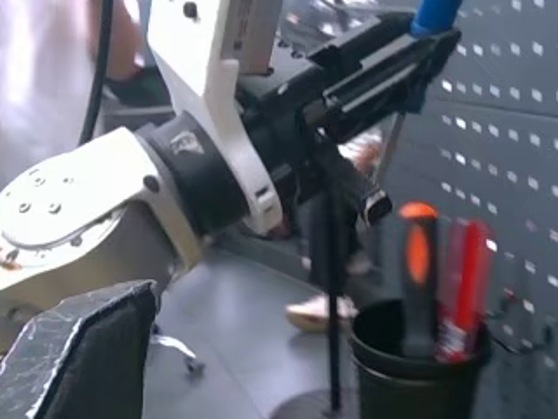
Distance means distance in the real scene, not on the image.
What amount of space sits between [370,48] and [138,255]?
0.123m

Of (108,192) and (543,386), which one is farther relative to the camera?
(543,386)

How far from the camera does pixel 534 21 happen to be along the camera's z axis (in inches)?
14.46

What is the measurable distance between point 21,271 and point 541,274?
28.6 centimetres

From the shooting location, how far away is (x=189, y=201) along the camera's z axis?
234mm

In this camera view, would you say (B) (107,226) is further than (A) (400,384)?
No

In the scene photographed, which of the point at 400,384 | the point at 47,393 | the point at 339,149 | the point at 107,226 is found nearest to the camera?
the point at 47,393

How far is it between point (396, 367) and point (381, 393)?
22 millimetres

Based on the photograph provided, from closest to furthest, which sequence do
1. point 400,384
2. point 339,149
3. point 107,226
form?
point 107,226 < point 339,149 < point 400,384

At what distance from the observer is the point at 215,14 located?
0.209 m

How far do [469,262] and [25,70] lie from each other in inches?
32.25

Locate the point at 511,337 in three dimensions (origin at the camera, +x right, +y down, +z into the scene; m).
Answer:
(0.146, 0.081, 0.421)

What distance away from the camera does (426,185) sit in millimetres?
536

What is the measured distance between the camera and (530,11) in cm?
37.0

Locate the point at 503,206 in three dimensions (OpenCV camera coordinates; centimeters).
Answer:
(14.0, -0.2, 42.1)

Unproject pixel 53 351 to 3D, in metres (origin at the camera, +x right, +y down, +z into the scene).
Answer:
(-0.025, 0.016, 0.077)

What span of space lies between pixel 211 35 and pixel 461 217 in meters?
0.309

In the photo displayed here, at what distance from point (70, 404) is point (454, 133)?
442 mm

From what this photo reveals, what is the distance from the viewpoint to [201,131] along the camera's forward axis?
23.7 centimetres

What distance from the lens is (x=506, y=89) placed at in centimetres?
40.5

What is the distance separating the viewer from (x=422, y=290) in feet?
1.294

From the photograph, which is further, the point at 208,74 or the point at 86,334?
the point at 208,74

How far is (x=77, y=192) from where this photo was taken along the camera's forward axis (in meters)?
0.228
